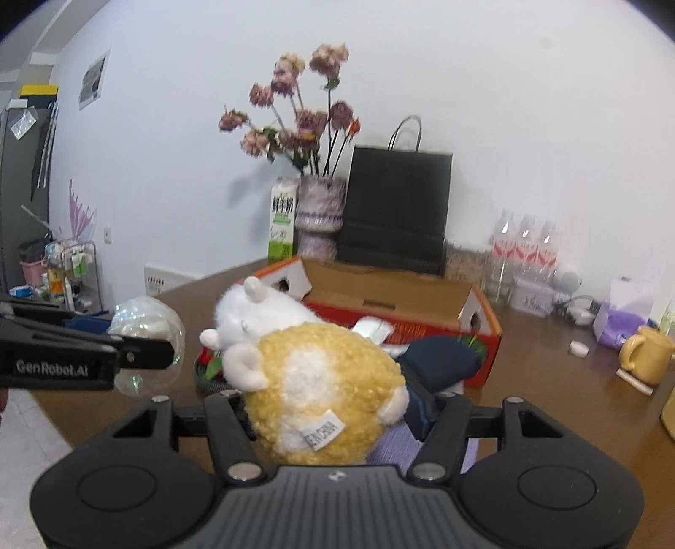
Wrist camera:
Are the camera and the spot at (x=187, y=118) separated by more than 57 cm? Yes.
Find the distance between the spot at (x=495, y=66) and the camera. 59.6 cm.
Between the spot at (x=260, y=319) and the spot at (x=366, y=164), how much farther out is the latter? 58.1 cm.
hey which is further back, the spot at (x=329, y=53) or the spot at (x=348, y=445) The spot at (x=329, y=53).
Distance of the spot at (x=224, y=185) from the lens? 101.3 cm.
